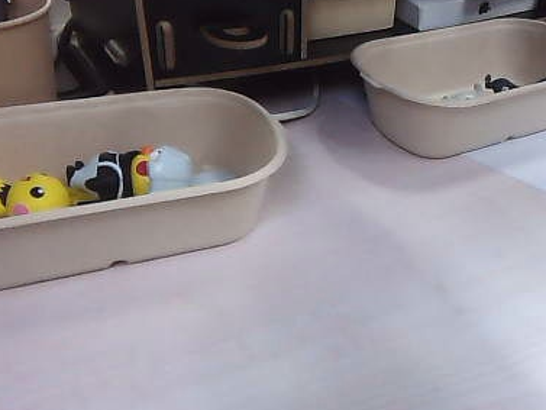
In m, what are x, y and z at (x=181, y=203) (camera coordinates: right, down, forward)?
(-0.042, -0.001, 0.313)

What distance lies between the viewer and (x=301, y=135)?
45.4 centimetres

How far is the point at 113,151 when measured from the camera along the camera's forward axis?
0.393 metres

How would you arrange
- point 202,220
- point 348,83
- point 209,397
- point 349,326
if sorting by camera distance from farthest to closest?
point 348,83 → point 202,220 → point 349,326 → point 209,397

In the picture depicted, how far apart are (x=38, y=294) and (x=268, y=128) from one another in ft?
0.458

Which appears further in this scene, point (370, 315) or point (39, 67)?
point (39, 67)

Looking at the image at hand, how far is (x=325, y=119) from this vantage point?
18.60 inches

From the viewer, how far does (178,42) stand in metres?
0.402

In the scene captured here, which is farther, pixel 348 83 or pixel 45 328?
pixel 348 83

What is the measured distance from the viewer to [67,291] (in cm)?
32.5

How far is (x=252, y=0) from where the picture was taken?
1.347 feet

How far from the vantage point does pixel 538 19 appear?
54.0 centimetres

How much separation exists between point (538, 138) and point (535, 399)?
24.0 centimetres

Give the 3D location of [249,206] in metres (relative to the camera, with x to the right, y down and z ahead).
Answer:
(-0.011, 0.001, 0.334)

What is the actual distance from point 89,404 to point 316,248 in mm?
135

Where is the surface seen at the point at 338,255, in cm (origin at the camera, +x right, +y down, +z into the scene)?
(3.4, 2.7, 34.3)

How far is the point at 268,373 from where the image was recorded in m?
0.279

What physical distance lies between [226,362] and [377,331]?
69 millimetres

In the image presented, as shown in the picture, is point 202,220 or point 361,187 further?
point 361,187

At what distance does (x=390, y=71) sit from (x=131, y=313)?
0.836ft

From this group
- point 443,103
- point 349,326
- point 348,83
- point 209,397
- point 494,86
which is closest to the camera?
point 209,397

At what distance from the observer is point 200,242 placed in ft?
1.116

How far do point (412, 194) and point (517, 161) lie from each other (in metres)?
0.087
